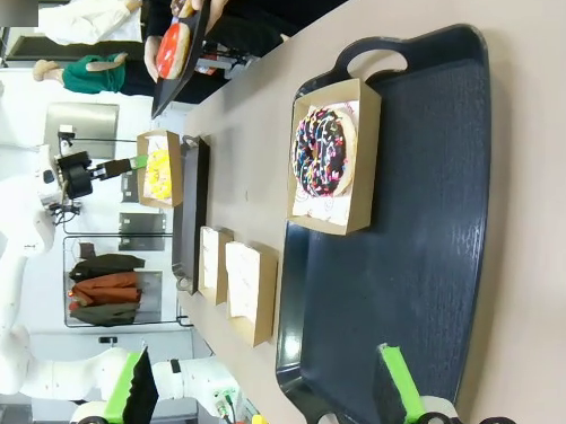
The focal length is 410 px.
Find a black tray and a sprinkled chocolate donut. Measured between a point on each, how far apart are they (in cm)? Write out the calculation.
Black tray: pixel (394, 283), depth ≈ 35.4 cm
Sprinkled chocolate donut: pixel (324, 140), depth ≈ 38.7 cm
Gap across the image ≈ 14.8 cm
Depth gap = 38.7 − 35.4 = 3.3 cm
Distance = √(gap across the image² + depth gap²) = √(14.8² + 3.3²) = 15.2 cm
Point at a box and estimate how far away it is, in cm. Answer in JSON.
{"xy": [355, 212], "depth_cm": 36.7}
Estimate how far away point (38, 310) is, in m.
3.929
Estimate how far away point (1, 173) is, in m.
3.611
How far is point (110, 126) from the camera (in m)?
3.964
